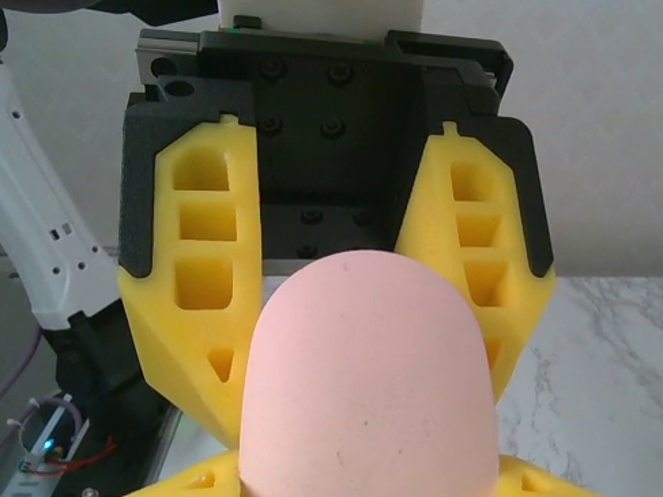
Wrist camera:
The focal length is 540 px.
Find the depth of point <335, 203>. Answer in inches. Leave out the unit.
6.2

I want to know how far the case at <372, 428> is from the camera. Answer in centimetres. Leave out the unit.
7.8

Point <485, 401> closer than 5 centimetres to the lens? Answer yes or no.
no

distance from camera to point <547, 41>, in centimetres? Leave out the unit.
60.1

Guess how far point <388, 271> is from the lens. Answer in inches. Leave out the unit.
3.7

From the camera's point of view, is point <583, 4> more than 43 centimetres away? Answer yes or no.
yes

